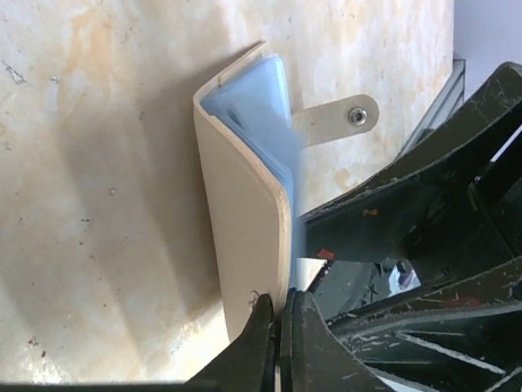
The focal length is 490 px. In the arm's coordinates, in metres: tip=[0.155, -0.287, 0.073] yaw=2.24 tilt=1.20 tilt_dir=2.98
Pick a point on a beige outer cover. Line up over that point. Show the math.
Beige outer cover: at (249, 202)
Where the gripper would land: (135, 278)
Error right in the picture ≈ 0.004 m
Error up in the picture ≈ 0.030 m
Picture right, in the arm's axes = (cos(yaw), sin(yaw)) = (cos(2.24), sin(2.24)) = (-0.620, 0.784)
Picture up, in the arm's axes = (-sin(yaw), cos(yaw)) = (-0.784, -0.620)
Move = error right × picture right + error up × picture up = 0.004 × (-0.620, 0.784) + 0.030 × (-0.784, -0.620) = (-0.026, -0.015) m
Goal = tip + move = (0.155, -0.287) + (-0.026, -0.015) = (0.129, -0.302) m
Length of the move = √((-0.026)² + (-0.015)²) = 0.030 m
Lined up already (within 0.02 m)? 0.030 ≥ 0.02, so no
